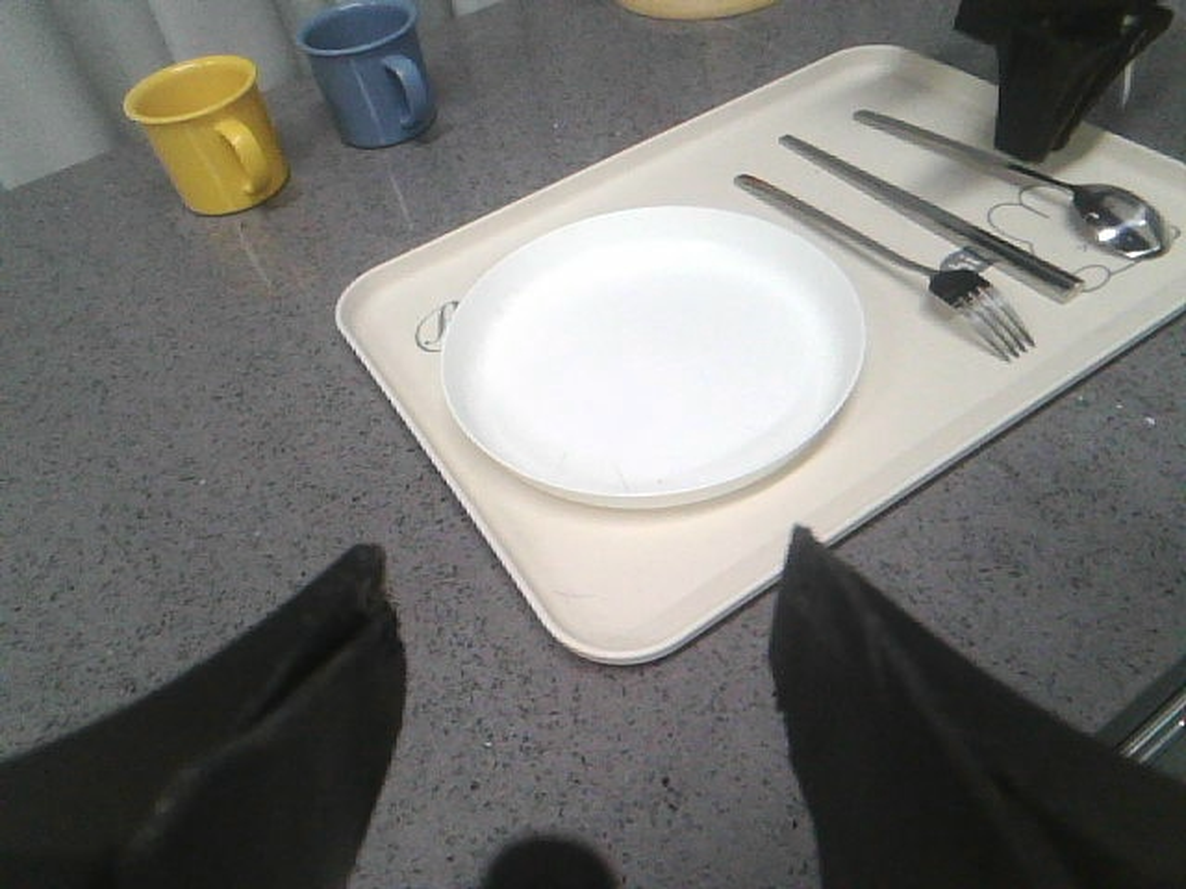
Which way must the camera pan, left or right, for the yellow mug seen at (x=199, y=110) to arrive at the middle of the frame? left
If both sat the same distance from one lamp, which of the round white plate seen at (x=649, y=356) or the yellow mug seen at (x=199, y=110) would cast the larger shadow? the round white plate
